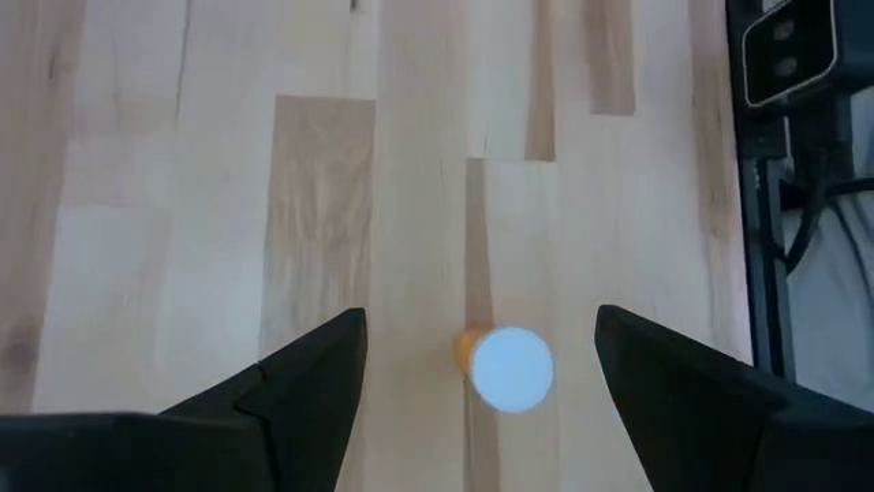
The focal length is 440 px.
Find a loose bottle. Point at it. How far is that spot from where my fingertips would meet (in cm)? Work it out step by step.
Where the fingertips would meet: at (482, 327), depth: about 11.0 cm
Loose bottle: at (508, 368), depth: about 14.0 cm
Ahead = object depth - fingertip depth = 14.0 - 11.0 = 3.0 cm
Right of the fingertips: about 1.1 cm
Down from the fingertips: about 1.8 cm
Distance = sqrt(ahead^2 + right^2 + down^2) = sqrt(3.0^2 + 1.1^2 + 1.8^2) = 3.7 cm
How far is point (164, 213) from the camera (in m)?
0.19
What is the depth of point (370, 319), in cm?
19.7
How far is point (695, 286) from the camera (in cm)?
21.5
